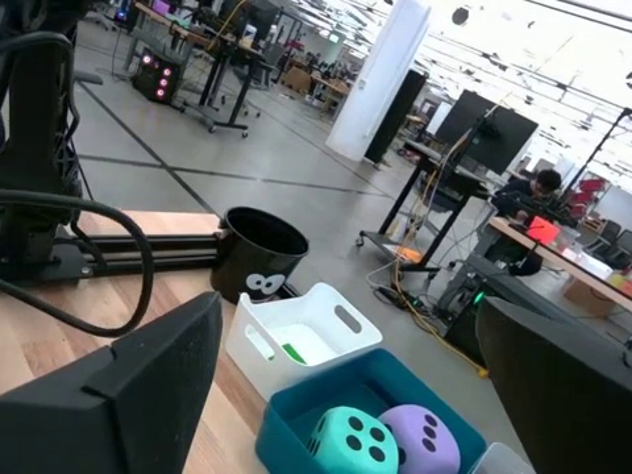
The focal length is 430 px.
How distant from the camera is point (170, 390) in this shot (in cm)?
7.6

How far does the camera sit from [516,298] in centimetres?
283.9

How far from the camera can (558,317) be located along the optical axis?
277.2 centimetres

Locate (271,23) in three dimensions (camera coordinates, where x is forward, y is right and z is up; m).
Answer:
(4.753, -0.494, 2.387)

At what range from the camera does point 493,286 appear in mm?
2921

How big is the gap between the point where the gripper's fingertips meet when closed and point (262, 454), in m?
0.402

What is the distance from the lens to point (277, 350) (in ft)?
1.651

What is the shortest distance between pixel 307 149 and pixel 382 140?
3.589 feet

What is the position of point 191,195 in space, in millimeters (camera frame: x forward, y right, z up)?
(3206, -937, 312)

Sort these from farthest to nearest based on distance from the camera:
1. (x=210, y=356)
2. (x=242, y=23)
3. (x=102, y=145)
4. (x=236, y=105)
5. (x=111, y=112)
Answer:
1. (x=236, y=105)
2. (x=242, y=23)
3. (x=111, y=112)
4. (x=102, y=145)
5. (x=210, y=356)

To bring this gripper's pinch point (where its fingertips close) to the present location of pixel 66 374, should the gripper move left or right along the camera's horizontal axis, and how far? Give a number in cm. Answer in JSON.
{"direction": "left", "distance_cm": 4.7}

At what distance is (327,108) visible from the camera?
6.596 metres

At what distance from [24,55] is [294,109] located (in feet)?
21.506

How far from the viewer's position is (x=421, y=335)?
2.933 meters

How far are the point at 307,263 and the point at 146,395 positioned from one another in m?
3.023

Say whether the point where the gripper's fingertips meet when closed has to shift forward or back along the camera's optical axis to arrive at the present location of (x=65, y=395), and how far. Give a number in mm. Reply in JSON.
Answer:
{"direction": "back", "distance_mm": 52}

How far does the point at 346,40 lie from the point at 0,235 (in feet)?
20.502

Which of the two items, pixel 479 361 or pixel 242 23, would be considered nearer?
pixel 479 361

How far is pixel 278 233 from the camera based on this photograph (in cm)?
74.5

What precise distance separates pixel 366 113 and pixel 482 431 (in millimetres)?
4331

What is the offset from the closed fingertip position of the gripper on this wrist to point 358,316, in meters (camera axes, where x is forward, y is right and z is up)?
(0.555, 0.057, -0.105)

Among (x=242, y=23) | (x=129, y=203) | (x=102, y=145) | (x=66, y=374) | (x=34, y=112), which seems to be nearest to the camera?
(x=66, y=374)

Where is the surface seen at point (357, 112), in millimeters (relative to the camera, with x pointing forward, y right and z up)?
(5707, 550, 1657)

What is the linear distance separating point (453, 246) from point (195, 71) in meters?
4.051

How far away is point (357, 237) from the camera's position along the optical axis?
13.301ft

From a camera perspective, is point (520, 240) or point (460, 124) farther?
point (460, 124)
